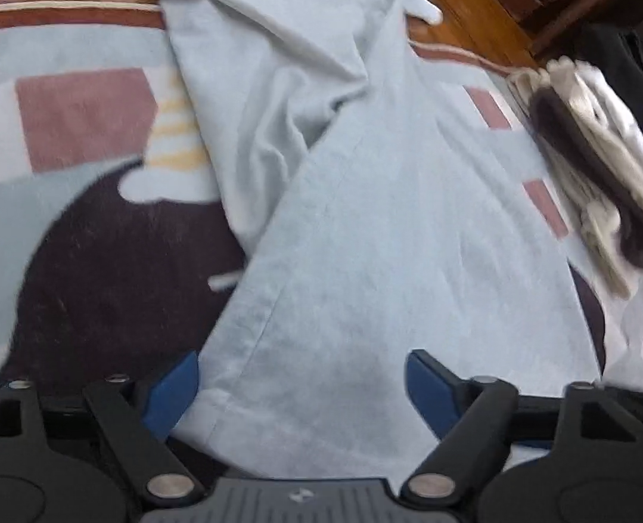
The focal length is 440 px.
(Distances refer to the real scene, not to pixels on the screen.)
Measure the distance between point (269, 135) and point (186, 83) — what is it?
5.2cm

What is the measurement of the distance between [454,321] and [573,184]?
1.213ft

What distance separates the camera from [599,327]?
0.36 meters

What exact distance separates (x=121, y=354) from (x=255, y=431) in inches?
2.26

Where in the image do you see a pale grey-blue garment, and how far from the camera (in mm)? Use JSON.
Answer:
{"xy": [389, 255], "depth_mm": 230}

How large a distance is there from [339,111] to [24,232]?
0.18 metres

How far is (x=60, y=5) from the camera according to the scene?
18.5cm

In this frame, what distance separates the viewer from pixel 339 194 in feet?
0.73

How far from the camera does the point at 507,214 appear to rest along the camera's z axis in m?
0.33

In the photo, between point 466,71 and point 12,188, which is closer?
point 12,188

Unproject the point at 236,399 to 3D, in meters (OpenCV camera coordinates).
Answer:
(-0.031, 0.051, 0.160)

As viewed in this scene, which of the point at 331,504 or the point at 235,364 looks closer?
the point at 331,504

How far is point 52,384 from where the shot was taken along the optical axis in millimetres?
128

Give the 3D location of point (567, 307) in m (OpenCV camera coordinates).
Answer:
(0.206, 0.038, 0.334)

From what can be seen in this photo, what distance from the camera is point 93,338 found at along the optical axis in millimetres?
143

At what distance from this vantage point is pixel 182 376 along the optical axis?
0.405 feet

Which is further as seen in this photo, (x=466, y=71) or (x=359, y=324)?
(x=466, y=71)

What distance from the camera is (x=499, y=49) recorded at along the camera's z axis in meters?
0.63
